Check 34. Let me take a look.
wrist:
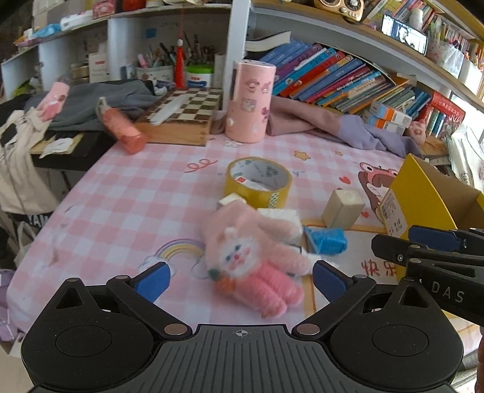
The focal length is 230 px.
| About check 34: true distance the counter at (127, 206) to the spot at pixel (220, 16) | 742 mm. |
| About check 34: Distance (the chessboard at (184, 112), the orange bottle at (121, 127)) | 133 mm. |
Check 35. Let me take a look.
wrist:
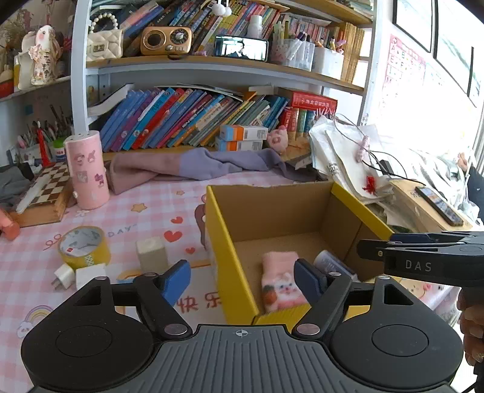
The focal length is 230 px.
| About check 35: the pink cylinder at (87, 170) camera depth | 381 mm. |
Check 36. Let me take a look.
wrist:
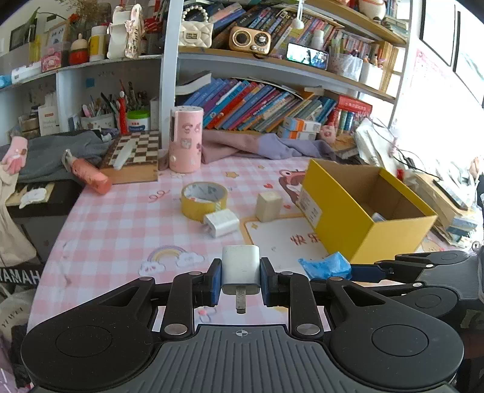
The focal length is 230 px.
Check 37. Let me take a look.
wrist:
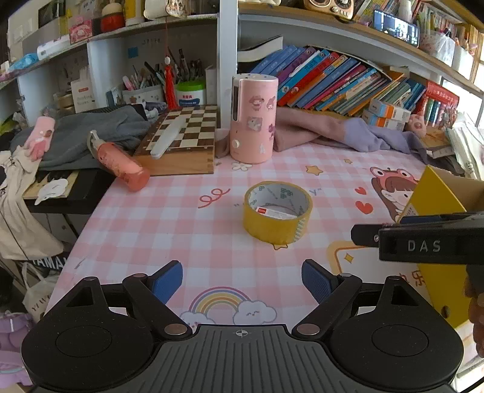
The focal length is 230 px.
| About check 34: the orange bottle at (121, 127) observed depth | 351 mm. |
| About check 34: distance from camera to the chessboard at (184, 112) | 419 mm. |
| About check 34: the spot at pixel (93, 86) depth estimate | 462 mm. |
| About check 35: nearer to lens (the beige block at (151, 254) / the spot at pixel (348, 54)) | The beige block at (151, 254). |
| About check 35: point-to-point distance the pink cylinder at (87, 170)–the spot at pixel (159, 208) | 181 mm. |
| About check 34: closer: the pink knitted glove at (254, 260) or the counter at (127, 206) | The pink knitted glove. |
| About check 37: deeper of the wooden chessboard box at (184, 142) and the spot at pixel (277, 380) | The wooden chessboard box at (184, 142). |
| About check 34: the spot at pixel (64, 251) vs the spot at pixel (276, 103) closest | The spot at pixel (64, 251). |
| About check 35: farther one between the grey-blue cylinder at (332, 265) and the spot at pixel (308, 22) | The spot at pixel (308, 22). |
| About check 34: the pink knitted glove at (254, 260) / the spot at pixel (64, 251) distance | 235 mm. |
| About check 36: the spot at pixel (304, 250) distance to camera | 394 mm. |
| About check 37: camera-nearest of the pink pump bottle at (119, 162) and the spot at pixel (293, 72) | The pink pump bottle at (119, 162). |
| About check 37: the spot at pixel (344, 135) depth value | 478 mm. |
